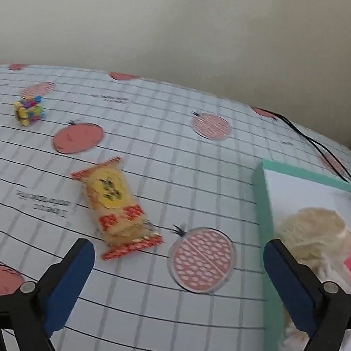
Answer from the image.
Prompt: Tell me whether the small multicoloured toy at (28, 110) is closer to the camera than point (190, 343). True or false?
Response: false

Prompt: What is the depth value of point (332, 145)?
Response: 41.3 cm

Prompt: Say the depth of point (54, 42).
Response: 43.7 cm

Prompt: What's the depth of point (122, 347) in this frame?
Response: 13.3 cm

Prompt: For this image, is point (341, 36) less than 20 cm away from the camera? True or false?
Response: false

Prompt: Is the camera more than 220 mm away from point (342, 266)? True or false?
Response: false

